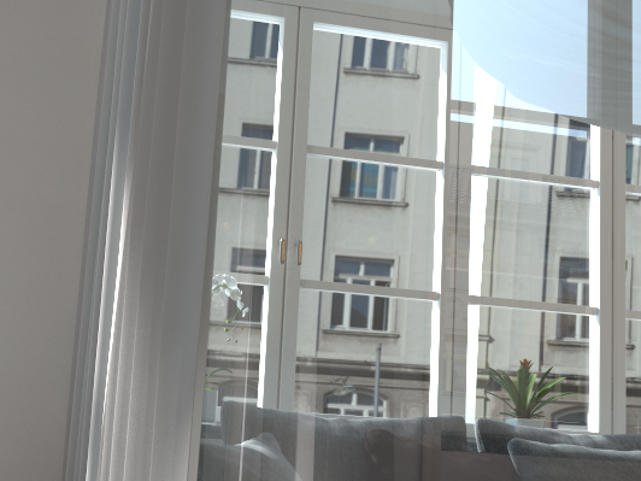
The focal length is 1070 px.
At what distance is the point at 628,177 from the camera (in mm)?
501

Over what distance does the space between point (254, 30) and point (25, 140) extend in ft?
5.46

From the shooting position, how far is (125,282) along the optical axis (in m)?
1.18

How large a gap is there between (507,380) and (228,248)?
0.88m

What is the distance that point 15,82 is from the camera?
2932 mm

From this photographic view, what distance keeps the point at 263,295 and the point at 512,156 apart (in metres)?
0.62

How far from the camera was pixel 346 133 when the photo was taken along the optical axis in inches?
37.5

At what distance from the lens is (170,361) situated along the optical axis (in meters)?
1.15

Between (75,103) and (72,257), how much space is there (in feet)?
1.44

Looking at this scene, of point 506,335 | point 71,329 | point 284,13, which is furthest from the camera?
point 71,329

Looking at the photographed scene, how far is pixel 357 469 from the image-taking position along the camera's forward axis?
0.83 m

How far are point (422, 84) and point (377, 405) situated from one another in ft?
0.78

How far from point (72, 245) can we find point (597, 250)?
2515 millimetres

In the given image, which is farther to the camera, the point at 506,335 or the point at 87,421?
the point at 87,421

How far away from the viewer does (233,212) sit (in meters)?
1.44

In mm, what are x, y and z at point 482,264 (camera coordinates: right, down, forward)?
(97, 15, 645)

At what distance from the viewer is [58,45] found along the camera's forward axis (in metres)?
2.99

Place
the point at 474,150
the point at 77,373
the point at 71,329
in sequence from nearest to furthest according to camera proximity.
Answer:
the point at 474,150 < the point at 77,373 < the point at 71,329

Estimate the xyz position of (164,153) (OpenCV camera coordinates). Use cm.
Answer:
(-18, -10, 120)

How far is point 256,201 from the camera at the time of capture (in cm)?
130

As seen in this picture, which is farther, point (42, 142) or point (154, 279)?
point (42, 142)

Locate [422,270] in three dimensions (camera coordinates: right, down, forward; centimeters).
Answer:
(7, 2, 74)

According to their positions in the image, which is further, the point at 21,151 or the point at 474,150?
the point at 21,151
